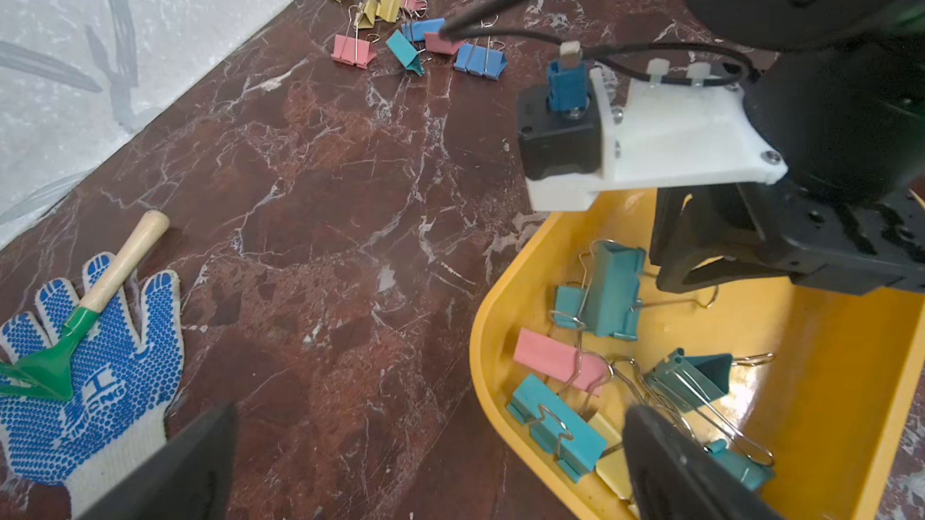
The glove is the target. How far do I shift sideways and vertically to align? Reply in plain English. Answer: Translate 238 millimeters left and 173 millimeters down.
tool tip to the teal clip at <564, 434>, distance please
Reply in plain English. Answer: approx 153 millimeters
Teleop check — nudging the hand 200 millimeters forward, would it still be short of the glove? Write 1 for yes and 0 for no. Answer: 0
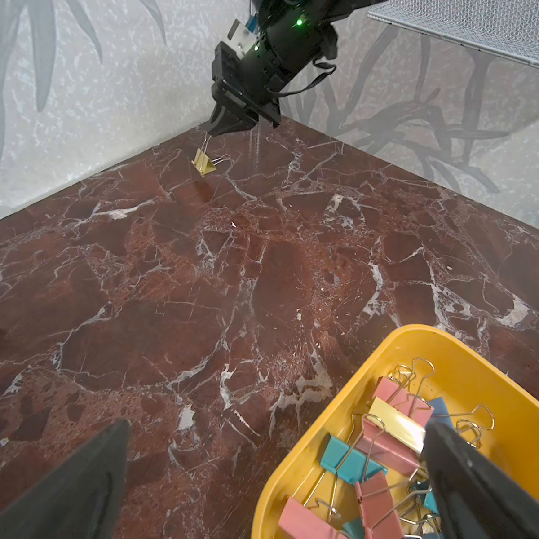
tool tip to the yellow clip at <402, 427>, distance please
Reply in plain English. Answer: approx 222 millimeters
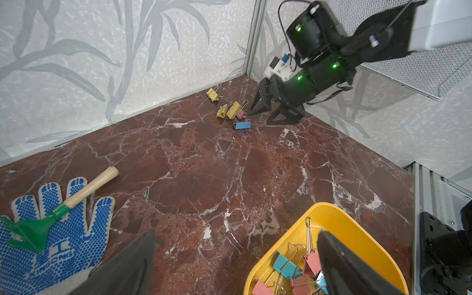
tool tip to the blue-dotted glove, distance please
Reply in plain English. Answer: approx 315 millimeters
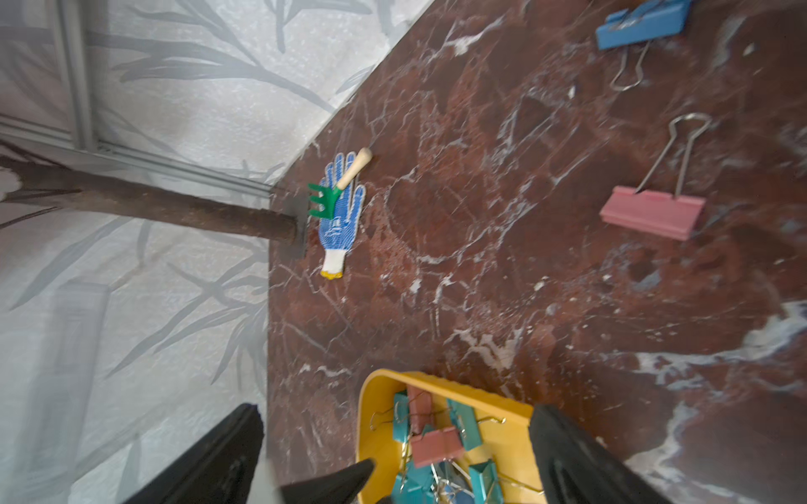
tool tip to the teal binder clip at <402, 401>, distance please
Reply in plain English. Answer: approx 274 millimeters
